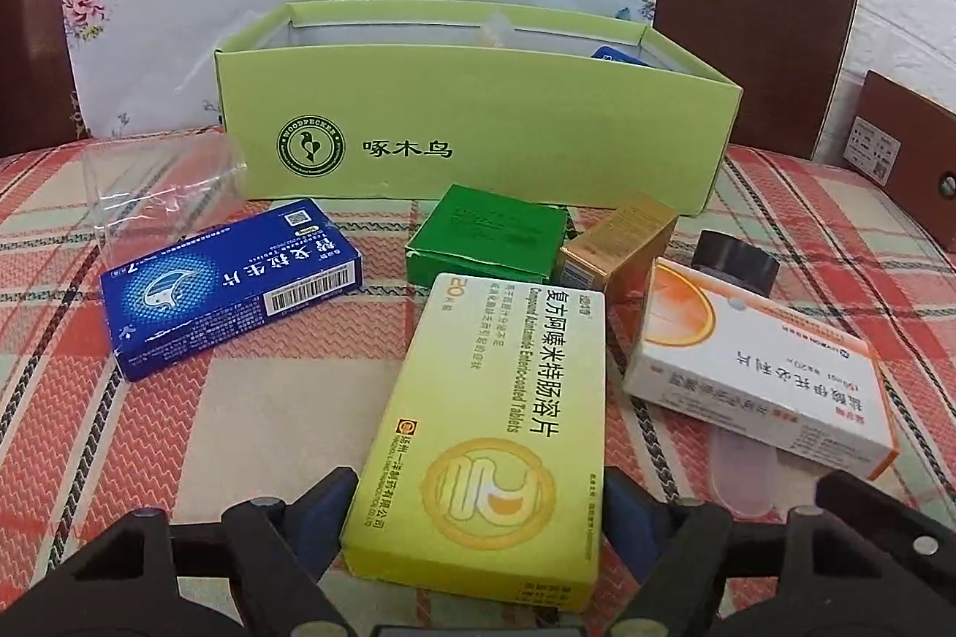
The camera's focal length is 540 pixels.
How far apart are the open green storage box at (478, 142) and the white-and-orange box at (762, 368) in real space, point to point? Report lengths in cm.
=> 18 centimeters
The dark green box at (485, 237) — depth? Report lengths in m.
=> 0.23 meters
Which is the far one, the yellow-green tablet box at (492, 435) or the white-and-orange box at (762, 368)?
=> the white-and-orange box
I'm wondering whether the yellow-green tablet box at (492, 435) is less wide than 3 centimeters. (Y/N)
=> N
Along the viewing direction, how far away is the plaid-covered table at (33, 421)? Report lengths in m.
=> 0.16 meters
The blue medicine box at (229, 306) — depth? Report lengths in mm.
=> 193 millimeters
